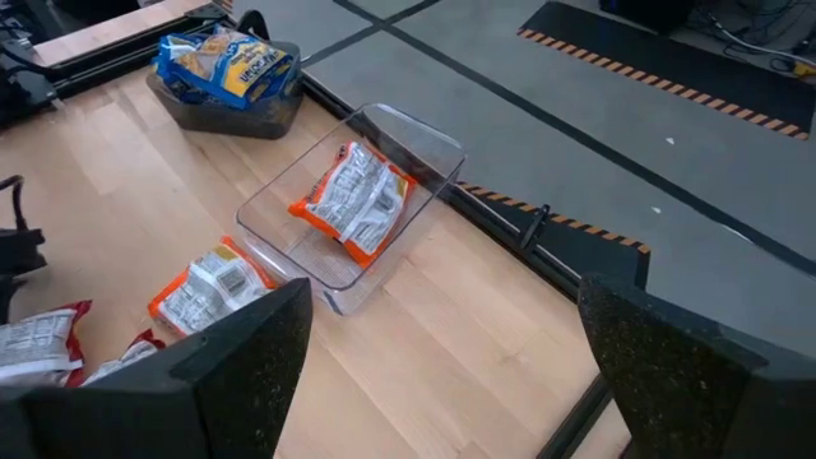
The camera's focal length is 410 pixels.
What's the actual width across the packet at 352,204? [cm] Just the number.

10.5

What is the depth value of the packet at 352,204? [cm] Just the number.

49.1

